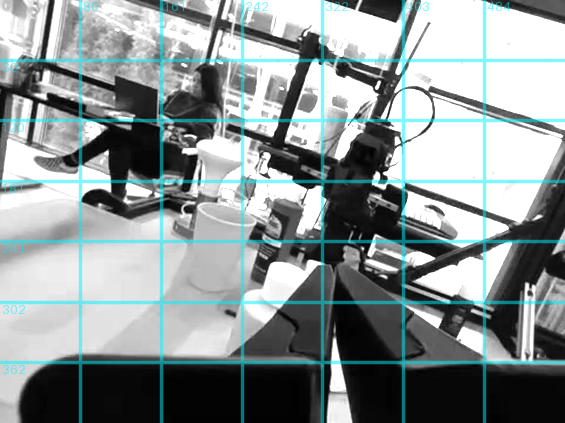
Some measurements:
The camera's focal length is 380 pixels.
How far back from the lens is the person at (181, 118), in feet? 8.8 ft.
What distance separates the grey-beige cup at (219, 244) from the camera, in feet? 1.7 ft.
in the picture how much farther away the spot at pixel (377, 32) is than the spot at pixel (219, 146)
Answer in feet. 8.5 ft.
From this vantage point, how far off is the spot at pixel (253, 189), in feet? 11.4 ft.
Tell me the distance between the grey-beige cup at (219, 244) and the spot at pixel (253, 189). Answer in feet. 9.7 ft.
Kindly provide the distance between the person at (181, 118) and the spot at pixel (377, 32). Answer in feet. 6.2 ft.
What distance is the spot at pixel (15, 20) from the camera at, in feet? 12.4 ft.
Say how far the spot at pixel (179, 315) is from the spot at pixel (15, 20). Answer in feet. 15.1 ft.
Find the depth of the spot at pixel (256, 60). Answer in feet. 11.4 ft.
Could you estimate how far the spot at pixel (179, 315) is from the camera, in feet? 1.5 ft.
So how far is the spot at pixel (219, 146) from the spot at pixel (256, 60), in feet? 10.0 ft.
